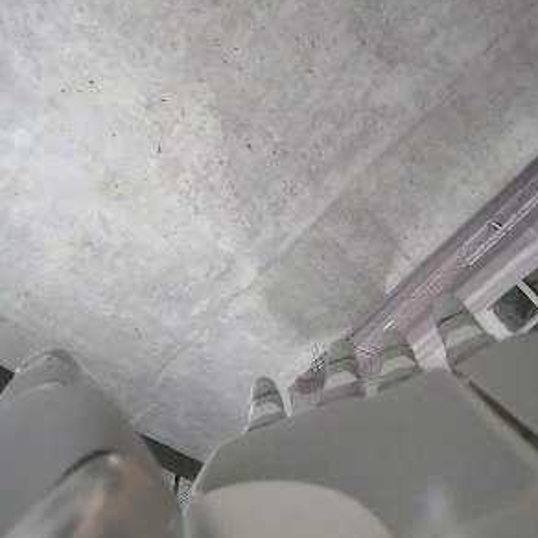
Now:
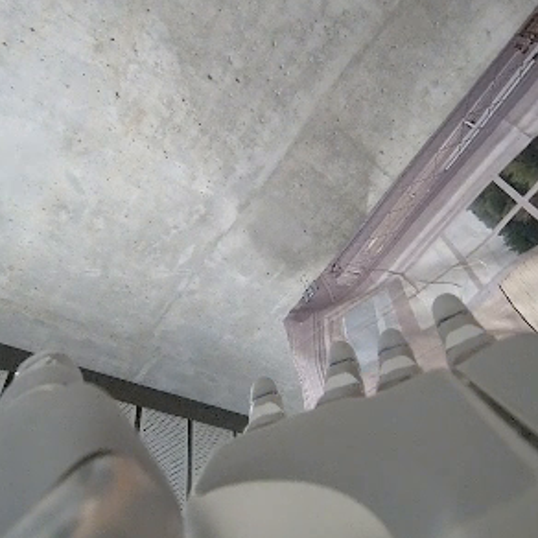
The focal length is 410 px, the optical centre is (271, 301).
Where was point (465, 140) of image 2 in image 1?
[490, 241]
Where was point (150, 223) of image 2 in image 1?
[170, 272]
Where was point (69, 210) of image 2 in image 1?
[94, 248]
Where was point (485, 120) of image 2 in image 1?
[512, 225]
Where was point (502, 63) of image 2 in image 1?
[532, 174]
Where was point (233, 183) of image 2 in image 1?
[256, 245]
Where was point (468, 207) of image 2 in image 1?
[490, 306]
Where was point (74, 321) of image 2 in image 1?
[79, 355]
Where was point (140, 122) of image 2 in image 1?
[177, 177]
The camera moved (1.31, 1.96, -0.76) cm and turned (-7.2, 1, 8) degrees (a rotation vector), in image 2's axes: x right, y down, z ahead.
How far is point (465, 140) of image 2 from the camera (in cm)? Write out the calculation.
Match in image 1: (490, 241)
Lens distortion: small, but non-square pixels can throw off triangulation
Depth by eye ~ 78.2 cm
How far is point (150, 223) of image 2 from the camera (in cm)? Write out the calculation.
Match in image 1: (170, 272)
Lens distortion: small, but non-square pixels can throw off triangulation
Depth by eye ~ 102.3 cm
